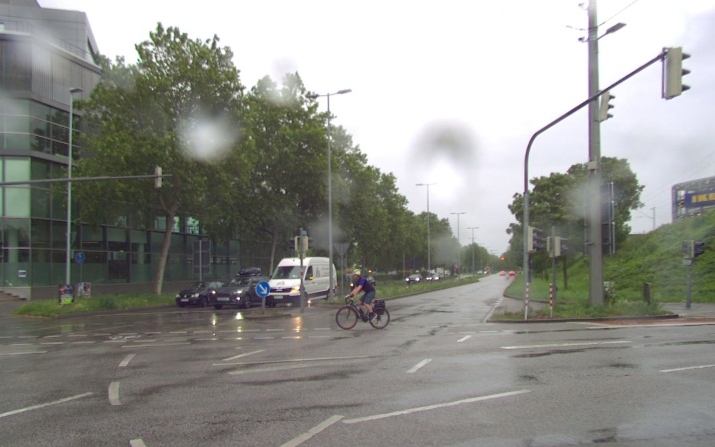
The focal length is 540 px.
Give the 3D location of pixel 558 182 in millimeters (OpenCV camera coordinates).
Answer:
(13629, -2661, 38510)

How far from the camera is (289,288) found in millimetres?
26275

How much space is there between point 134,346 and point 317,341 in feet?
14.0

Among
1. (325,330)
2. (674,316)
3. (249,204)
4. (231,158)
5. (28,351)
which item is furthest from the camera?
(249,204)

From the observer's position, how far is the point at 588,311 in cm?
1990

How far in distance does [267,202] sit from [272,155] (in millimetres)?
3535

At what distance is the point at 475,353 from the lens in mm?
10773

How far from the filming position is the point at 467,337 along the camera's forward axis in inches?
539

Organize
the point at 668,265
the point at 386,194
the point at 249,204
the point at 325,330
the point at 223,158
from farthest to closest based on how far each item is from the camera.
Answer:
the point at 386,194, the point at 249,204, the point at 668,265, the point at 223,158, the point at 325,330

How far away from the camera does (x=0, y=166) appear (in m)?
33.2

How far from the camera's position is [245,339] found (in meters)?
13.3

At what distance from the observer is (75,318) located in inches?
891

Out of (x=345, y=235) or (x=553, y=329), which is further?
(x=345, y=235)

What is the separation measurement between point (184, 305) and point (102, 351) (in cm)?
1835

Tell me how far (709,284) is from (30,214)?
1598 inches

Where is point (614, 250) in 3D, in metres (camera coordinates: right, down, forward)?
(9.30, 0.99, 20.49)

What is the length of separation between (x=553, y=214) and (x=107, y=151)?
28020mm

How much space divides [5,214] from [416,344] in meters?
31.8

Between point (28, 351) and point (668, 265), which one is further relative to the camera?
point (668, 265)

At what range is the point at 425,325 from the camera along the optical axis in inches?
681

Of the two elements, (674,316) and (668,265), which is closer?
(674,316)

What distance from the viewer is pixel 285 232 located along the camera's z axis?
46.4 m

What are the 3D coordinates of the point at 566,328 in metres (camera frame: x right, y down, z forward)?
(5.99, 2.97, 15.97)
